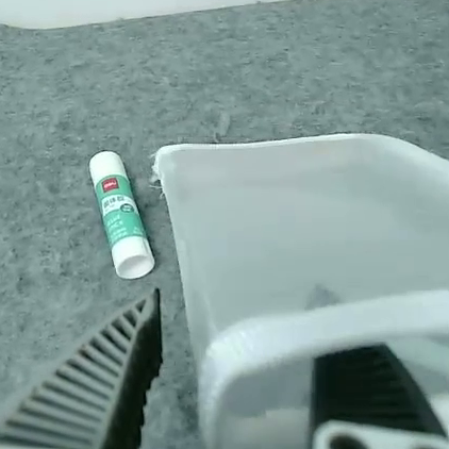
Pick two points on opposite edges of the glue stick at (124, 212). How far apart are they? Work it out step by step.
Real size ~ 2.2 cm
Opposite edges: (103, 219), (138, 209)
Size in the image = sqrt((138 - 103)**2 + (219 - 209)**2) = 36 px
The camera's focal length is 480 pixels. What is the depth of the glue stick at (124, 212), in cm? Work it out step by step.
Depth = focal length * real size / size in the image = 480 * 2.2 / 36 = 29.3 cm
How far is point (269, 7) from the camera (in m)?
0.450
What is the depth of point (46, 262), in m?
0.281
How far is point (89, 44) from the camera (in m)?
0.423
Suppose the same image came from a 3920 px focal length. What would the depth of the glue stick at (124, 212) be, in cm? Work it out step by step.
Depth = focal length * real size / size in the image = 3920 * 2.2 / 36 = 239.6 cm
